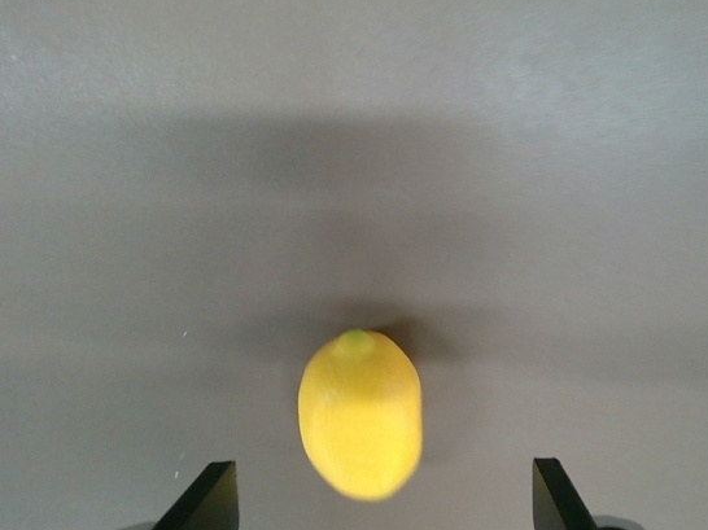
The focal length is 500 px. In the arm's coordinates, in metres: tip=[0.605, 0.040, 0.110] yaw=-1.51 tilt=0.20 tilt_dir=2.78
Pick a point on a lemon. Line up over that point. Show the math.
Lemon: pixel (358, 406)
Going straight down, the gripper lands at: (407, 358)
Gap right in the picture ≈ -0.021 m
Gap up in the picture ≈ -0.013 m
Picture right, in the arm's axes = (cos(yaw), sin(yaw)) = (cos(-1.51), sin(-1.51)) = (0.061, -0.998)
Picture up, in the arm's axes = (-sin(yaw), cos(yaw)) = (0.998, 0.061)
Move = gap right × picture right + gap up × picture up = -0.021 × (0.061, -0.998) + (-0.013) × (0.998, 0.061) = (-0.014, 0.020) m
Target = tip + move = (0.605, 0.040) + (-0.014, 0.020) = (0.591, 0.060) m
Length of the move = √((-0.014)² + 0.020²) = 0.024 m
Lined up to begin with (within 0.02 m)? 0.024 ≥ 0.02, so no
